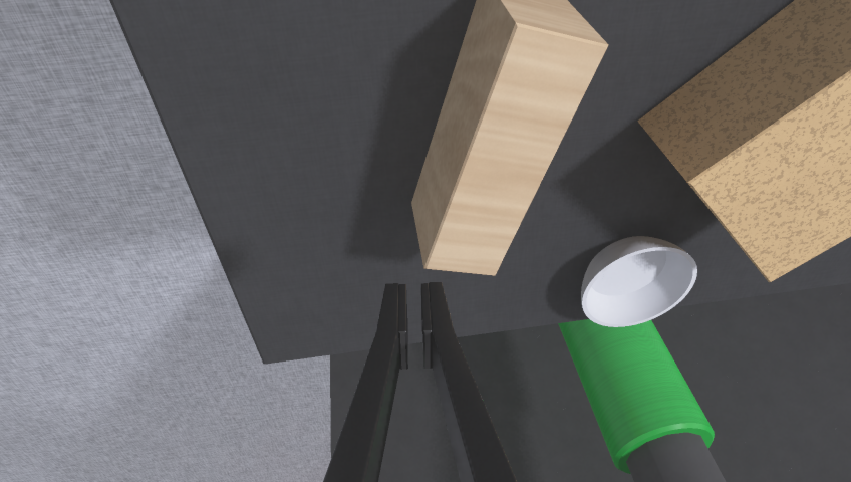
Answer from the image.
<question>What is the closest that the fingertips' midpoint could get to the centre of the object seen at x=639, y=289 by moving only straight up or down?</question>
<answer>around 183 mm</answer>
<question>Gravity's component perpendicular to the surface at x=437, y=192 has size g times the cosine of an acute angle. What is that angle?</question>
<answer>around 90°</answer>
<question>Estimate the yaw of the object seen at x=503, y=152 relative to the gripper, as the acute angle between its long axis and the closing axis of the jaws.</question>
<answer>around 74°</answer>
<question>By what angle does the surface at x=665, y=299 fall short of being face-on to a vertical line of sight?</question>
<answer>around 72°</answer>
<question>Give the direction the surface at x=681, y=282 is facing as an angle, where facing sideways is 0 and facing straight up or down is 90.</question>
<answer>around 18°</answer>
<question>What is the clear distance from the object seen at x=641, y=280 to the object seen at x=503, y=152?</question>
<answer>around 79 mm</answer>
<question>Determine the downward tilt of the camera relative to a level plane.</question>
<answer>around 47°</answer>
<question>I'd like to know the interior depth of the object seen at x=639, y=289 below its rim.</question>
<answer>around 17 mm</answer>
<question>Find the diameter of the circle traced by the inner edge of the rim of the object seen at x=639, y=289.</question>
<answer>around 64 mm</answer>
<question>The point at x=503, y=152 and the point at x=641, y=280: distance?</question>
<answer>around 185 mm</answer>
